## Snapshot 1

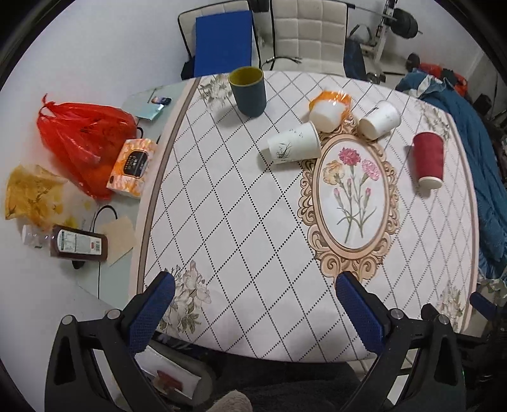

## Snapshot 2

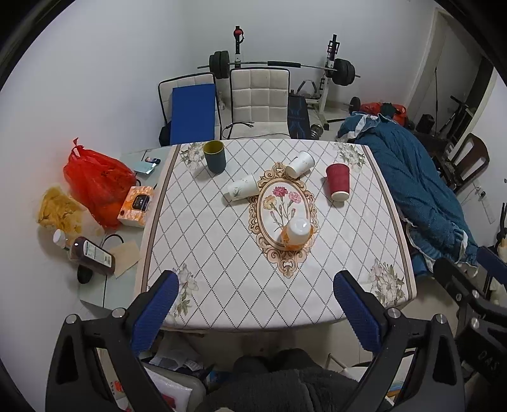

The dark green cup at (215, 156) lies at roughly 60.5 cm from the camera.
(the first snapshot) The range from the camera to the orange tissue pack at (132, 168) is 36.5 cm.
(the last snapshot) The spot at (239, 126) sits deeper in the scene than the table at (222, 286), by 81.0 cm.
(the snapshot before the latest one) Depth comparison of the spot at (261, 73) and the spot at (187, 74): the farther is the spot at (187, 74).
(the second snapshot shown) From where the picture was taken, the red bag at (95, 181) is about 47.8 cm away.
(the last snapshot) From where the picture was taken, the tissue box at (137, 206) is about 55.6 cm away.
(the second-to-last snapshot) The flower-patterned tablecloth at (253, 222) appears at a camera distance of 35.5 cm.
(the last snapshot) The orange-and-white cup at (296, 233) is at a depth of 47.4 cm.
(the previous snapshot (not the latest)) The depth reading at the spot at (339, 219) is 33.5 cm.
